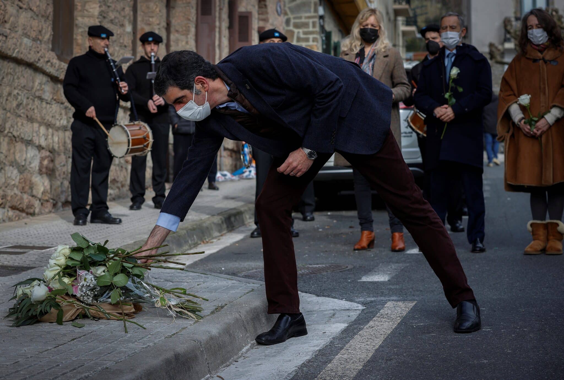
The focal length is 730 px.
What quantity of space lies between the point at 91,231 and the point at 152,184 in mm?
2551

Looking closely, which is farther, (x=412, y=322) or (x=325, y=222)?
(x=325, y=222)

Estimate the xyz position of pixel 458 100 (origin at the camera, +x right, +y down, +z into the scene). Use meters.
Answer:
(1.57, -0.79, 6.48)

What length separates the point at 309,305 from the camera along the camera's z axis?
4645 millimetres

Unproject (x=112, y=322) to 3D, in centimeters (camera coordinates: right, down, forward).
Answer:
(-86, 67, 371)

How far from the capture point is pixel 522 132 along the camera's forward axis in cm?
644

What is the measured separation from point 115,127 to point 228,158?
8137 millimetres

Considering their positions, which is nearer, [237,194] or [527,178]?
[527,178]

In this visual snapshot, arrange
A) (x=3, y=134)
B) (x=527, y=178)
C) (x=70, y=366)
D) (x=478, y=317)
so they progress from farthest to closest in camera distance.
(x=3, y=134)
(x=527, y=178)
(x=478, y=317)
(x=70, y=366)

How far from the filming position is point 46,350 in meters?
3.18

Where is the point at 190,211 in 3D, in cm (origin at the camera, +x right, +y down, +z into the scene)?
(-115, 27, 915)

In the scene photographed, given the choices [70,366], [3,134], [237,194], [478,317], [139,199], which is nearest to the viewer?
[70,366]

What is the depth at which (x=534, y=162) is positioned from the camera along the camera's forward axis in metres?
6.33

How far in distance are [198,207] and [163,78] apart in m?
6.34

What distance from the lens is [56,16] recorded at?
951 centimetres

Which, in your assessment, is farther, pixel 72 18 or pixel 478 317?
pixel 72 18

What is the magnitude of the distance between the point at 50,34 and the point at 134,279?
6.04 metres

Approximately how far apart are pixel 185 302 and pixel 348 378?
3.71ft

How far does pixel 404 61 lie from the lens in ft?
73.9

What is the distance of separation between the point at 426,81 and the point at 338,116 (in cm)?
347

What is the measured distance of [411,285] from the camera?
16.7ft

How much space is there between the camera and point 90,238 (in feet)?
22.4

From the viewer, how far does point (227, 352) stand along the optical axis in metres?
3.62
